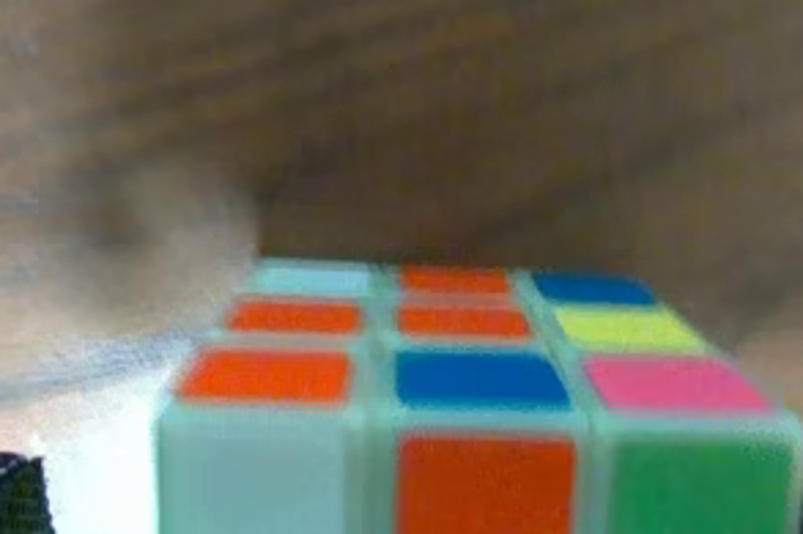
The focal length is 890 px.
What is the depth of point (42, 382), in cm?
13.4
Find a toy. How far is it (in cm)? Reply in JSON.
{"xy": [483, 469], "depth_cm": 7.4}
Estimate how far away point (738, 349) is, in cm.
13.3
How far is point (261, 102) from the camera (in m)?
0.128
